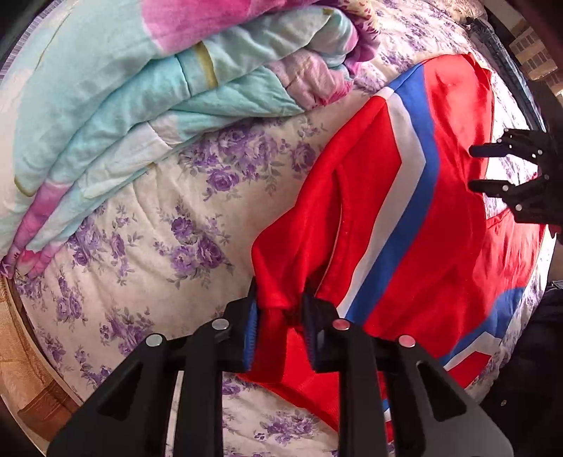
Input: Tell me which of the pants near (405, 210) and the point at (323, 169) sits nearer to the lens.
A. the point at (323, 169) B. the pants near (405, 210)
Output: A
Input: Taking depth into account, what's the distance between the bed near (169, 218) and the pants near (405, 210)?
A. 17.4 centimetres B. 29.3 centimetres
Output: A
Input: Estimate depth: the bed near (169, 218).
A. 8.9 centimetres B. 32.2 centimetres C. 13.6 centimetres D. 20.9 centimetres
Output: C
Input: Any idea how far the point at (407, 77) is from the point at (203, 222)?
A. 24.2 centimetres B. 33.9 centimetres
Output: A
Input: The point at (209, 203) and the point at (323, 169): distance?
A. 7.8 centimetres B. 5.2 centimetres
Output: A
